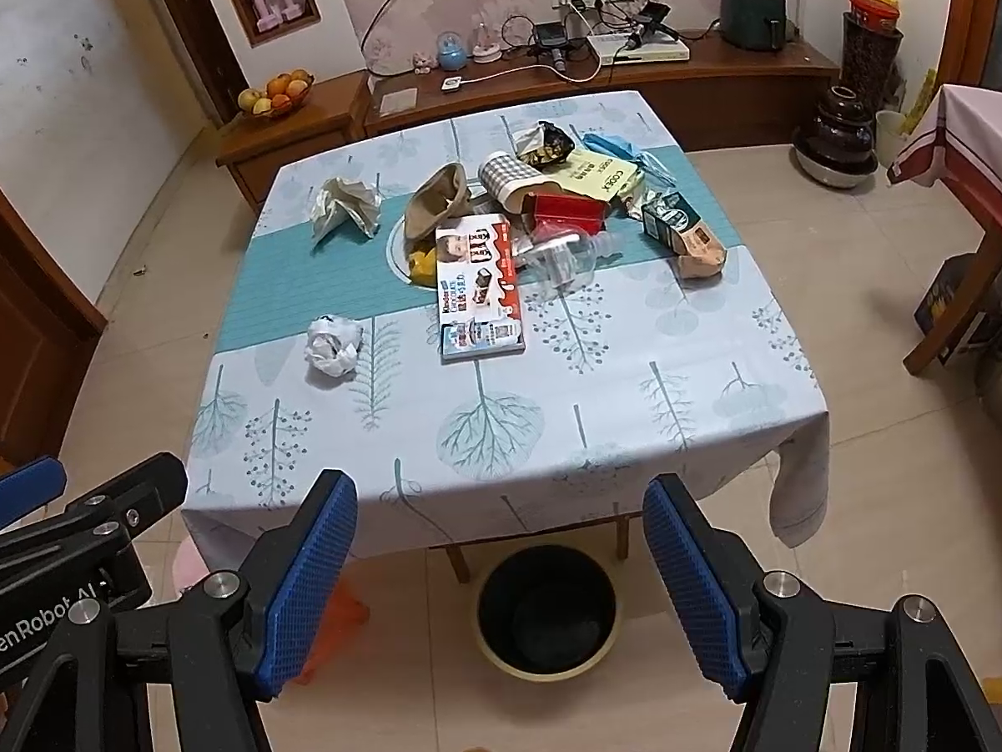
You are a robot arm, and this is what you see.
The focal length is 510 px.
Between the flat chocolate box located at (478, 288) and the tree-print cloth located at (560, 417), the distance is 0.169 m.
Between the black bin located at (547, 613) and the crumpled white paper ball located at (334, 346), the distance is 0.698 m.
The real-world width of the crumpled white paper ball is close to 0.055 m.
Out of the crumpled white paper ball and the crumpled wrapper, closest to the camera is the crumpled white paper ball.
